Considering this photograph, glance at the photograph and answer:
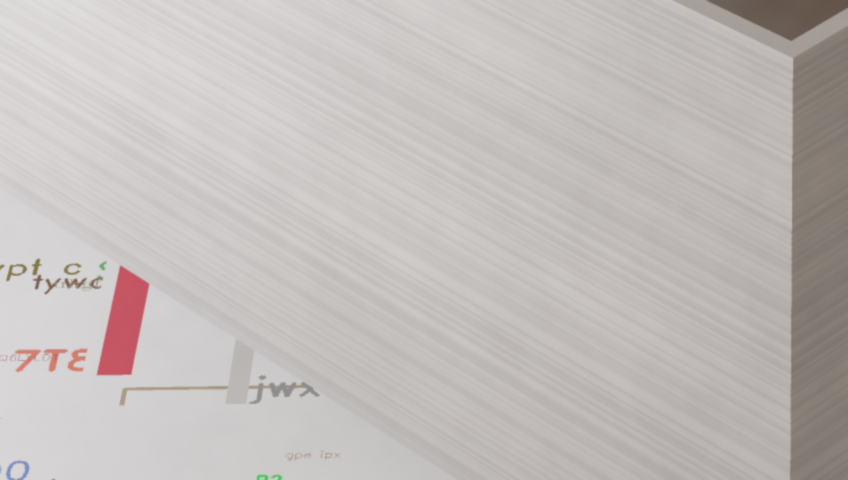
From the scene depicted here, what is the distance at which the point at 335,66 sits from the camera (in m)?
1.027

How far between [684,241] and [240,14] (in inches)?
7.53

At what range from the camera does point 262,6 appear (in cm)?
104.4

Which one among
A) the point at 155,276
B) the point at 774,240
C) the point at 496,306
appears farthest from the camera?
the point at 155,276

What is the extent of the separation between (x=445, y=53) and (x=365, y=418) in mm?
171

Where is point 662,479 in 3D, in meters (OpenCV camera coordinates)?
(0.070, 0.071, 0.993)

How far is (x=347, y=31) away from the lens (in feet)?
3.327

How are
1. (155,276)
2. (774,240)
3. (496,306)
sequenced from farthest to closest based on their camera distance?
1. (155,276)
2. (496,306)
3. (774,240)

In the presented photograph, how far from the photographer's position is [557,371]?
1009 millimetres

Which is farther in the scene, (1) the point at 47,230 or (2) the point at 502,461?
(1) the point at 47,230

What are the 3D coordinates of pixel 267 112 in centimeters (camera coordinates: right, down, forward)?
(-5.0, -4.0, 106.9)

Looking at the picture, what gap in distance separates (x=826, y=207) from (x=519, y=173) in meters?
0.111

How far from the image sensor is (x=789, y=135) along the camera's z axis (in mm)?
879

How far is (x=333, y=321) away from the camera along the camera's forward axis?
1.095 metres

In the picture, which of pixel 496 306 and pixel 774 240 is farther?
pixel 496 306

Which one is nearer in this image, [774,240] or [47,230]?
[774,240]

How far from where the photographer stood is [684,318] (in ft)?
3.115

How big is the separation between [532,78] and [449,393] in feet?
0.473

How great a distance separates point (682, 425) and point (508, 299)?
7.2 centimetres

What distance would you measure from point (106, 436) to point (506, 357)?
156 mm

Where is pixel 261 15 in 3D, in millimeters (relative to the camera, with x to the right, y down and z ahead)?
(-50, -70, 1046)

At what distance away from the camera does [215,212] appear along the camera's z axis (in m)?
1.121

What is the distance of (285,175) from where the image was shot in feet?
3.535
